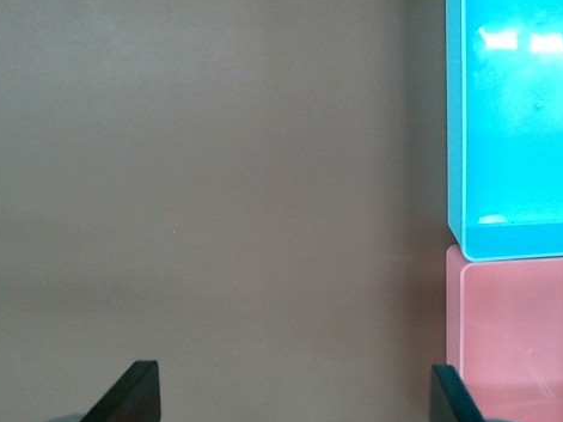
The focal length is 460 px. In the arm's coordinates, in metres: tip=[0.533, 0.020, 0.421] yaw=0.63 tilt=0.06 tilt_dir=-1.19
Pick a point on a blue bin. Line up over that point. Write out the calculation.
Blue bin: pixel (454, 157)
Where the gripper would land: (321, 196)
Offset right in the image ~ 0.152 m
Offset up in the image ~ 0.051 m
Image right, in the arm's axes = (cos(yaw), sin(yaw)) = (cos(0.63), sin(0.63)) = (0.808, 0.589)
Image up, in the arm's axes = (-sin(yaw), cos(yaw)) = (-0.589, 0.808)
Move = offset right * image right + offset up * image up = 0.152 * (0.808, 0.589) + 0.051 * (-0.589, 0.808) = (0.093, 0.131) m
Target = tip + move = (0.533, 0.020) + (0.093, 0.131) = (0.626, 0.151) m
Distance to move = sqrt(0.093**2 + 0.131**2) = 0.161 m
Already lined up (within 0.02 m)? 0.161 >= 0.02, so no
